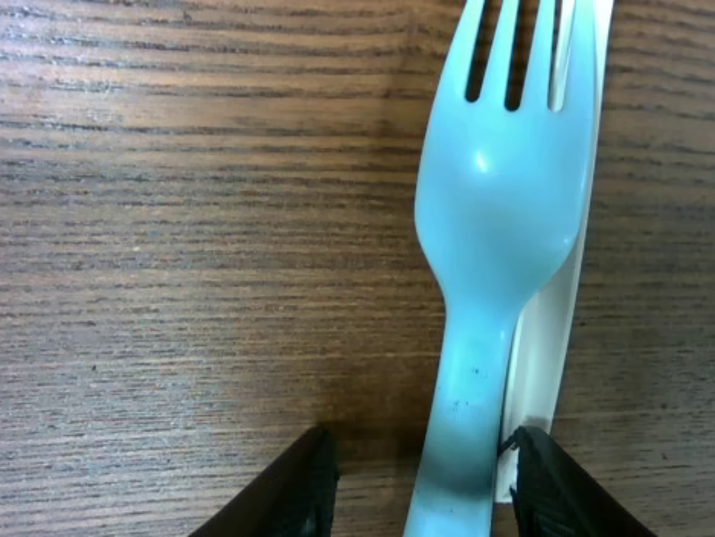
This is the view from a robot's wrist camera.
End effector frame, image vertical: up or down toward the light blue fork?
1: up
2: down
1: up
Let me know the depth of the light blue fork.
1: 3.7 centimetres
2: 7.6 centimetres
2: 7.6 centimetres
